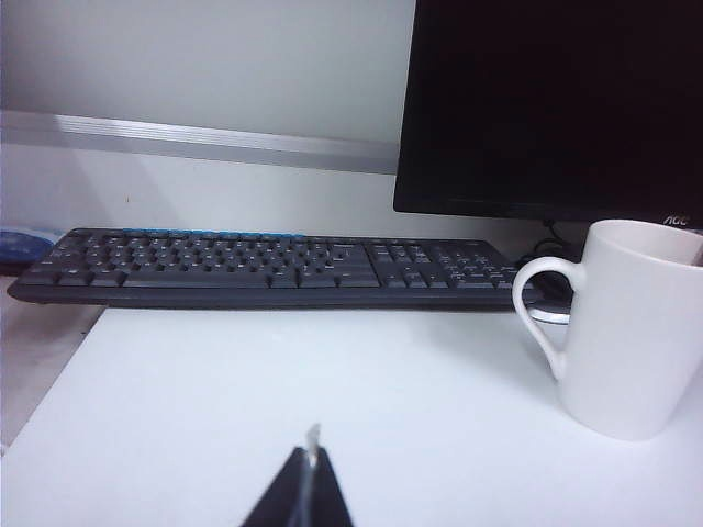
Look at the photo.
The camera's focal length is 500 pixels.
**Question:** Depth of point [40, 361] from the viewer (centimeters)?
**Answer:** The camera is 34.0 cm from point [40, 361].

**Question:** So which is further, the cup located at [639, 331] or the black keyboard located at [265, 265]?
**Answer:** The black keyboard is more distant.

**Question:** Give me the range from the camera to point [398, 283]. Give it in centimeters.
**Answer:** The camera is 44.0 cm from point [398, 283].

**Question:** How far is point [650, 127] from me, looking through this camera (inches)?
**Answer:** 17.2 in.

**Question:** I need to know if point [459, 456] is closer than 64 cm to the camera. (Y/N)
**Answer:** Y

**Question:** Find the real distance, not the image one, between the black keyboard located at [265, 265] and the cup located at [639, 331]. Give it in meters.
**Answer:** Best guess: 0.298 m.

